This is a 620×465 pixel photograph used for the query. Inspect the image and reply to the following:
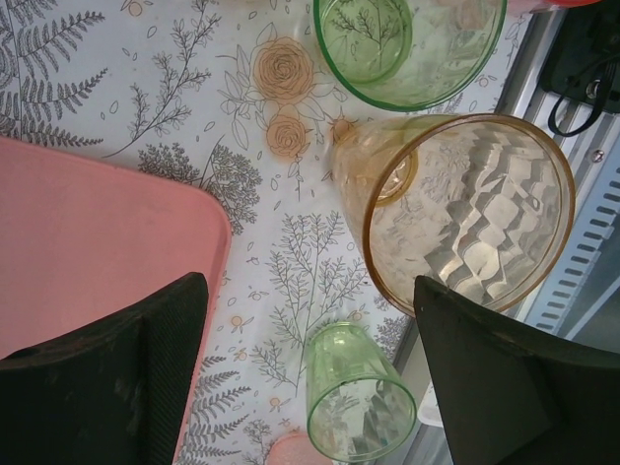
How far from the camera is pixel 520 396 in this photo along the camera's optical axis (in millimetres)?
73

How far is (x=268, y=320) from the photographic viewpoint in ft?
1.004

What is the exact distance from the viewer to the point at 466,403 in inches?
3.86

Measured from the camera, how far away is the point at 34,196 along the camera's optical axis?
0.814 ft

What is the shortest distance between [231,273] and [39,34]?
0.188m

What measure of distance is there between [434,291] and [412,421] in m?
0.172

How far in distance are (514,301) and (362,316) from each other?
16.9 centimetres

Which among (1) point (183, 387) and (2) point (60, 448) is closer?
(2) point (60, 448)

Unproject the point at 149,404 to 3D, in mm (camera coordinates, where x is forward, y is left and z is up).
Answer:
(96, 41, -43)

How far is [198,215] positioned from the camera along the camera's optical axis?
0.877 ft

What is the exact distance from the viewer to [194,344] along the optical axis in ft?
0.433

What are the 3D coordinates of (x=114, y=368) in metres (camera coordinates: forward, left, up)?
(0.079, 0.040, -0.028)

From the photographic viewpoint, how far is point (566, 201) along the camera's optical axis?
145mm

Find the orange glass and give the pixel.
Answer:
(467, 213)

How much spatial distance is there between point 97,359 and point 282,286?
22.6cm

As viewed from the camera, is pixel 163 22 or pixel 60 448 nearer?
pixel 60 448

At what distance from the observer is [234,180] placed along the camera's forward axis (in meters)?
0.265

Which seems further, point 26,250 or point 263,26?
point 26,250
